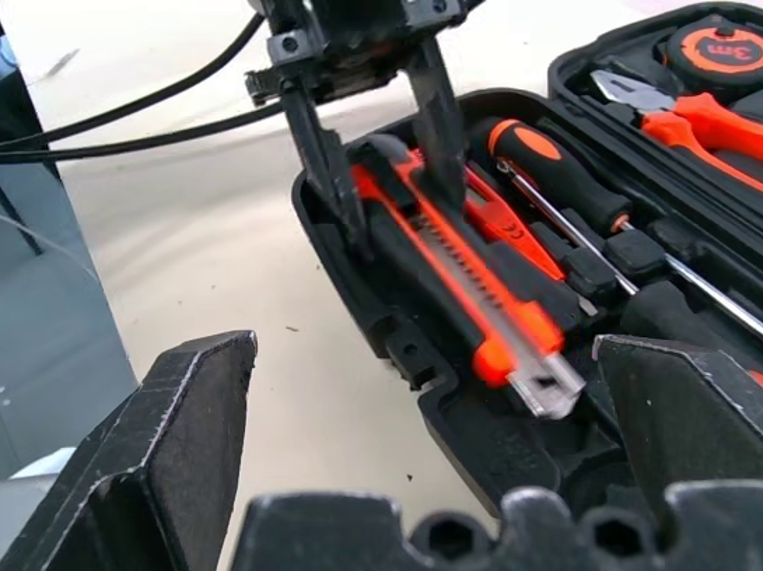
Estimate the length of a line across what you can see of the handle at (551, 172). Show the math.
Real size ≈ 2.1 cm
Opposite edges: (539, 189), (567, 152)
Size in the image = √((567 − 539)² + (189 − 152)²) = 46 px
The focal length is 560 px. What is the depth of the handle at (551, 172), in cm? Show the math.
Depth = focal length × real size / size in the image = 560 × 2.1 / 46 = 25.6 cm
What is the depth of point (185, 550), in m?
0.065
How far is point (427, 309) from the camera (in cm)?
20.6
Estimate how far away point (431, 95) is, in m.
0.224
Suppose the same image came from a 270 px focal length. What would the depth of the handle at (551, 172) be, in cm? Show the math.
Depth = focal length × real size / size in the image = 270 × 2.1 / 46 = 12.3 cm
